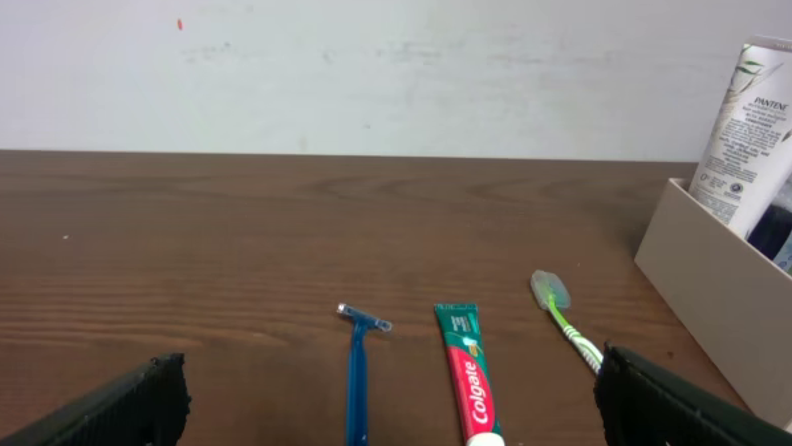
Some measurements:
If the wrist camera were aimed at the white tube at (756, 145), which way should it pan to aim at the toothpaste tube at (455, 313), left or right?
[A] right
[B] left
[B]
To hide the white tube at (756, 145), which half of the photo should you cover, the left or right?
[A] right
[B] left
[A]
